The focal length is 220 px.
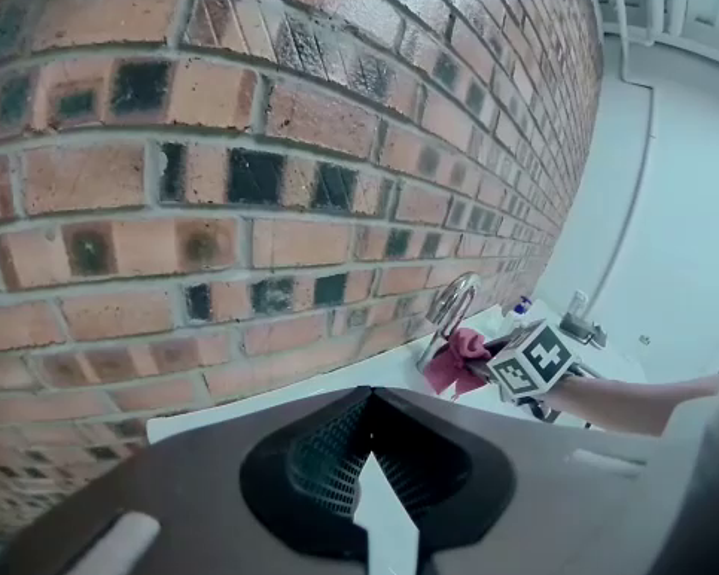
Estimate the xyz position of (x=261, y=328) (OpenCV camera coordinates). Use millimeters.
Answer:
(-115, 48, 249)

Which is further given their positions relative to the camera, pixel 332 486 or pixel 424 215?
pixel 424 215

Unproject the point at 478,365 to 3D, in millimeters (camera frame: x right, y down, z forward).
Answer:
(202, 135, 345)

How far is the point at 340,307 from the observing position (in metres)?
0.31

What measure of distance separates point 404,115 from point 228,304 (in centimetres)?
27.5

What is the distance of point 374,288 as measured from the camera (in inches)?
12.89

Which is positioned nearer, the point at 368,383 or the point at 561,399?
the point at 561,399

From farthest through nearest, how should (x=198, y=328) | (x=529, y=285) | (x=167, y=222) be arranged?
(x=529, y=285)
(x=198, y=328)
(x=167, y=222)

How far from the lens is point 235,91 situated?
4.85 inches

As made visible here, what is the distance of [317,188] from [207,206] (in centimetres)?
10.0

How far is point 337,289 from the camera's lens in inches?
11.31

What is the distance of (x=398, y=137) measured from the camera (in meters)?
0.22

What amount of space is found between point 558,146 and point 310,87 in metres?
0.84

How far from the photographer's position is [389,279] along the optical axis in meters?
0.34

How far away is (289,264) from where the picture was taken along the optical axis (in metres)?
0.23

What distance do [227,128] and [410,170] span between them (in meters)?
0.20

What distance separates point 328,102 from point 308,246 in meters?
0.14

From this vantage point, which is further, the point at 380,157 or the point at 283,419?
the point at 380,157

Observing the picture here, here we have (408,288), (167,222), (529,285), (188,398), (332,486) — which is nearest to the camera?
(332,486)

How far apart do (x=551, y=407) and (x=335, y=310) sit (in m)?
0.34

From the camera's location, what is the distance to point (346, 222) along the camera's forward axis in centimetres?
24.3

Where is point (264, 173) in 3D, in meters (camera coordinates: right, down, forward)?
(-0.081, -0.096, 0.170)

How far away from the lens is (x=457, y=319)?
0.40 metres
